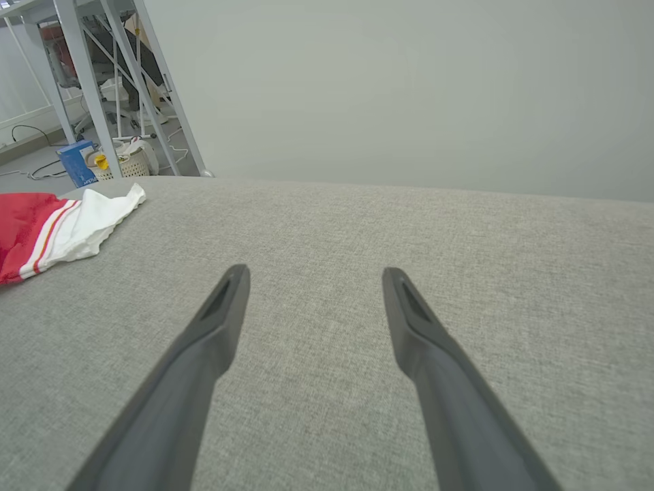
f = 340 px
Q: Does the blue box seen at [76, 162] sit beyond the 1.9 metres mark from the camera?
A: no
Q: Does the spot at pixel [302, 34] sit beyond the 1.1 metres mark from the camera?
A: no
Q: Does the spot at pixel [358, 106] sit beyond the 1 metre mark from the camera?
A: no
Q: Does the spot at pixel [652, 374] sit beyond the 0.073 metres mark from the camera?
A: yes
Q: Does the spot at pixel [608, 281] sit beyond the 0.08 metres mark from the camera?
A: yes
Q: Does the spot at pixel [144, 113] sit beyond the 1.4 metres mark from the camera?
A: yes
